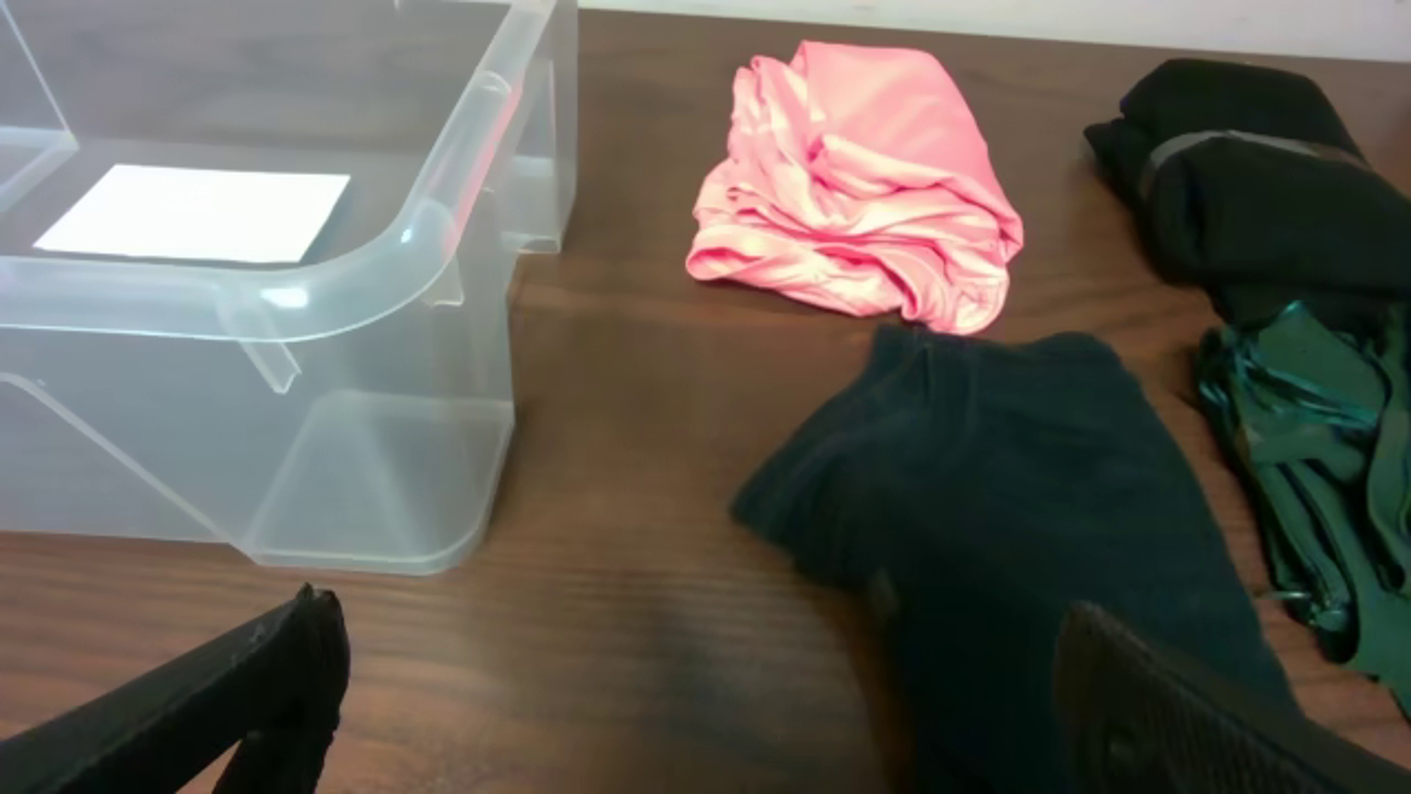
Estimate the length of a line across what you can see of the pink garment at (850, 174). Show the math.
Physical size ~ 14.5 cm
Edges: (727, 147), (1015, 212)
Size in pixels = sqrt((1015 - 727)**2 + (212 - 147)**2) = 295 px
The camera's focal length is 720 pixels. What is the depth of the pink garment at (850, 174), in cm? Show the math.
Depth = focal length * physical size / size in pixels = 720 * 14.5 / 295 = 35.4 cm
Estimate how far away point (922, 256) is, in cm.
31.0
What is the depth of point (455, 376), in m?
0.178
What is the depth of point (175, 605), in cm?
22.5
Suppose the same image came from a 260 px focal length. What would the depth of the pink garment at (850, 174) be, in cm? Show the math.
Depth = focal length * physical size / size in pixels = 260 * 14.5 / 295 = 12.8 cm
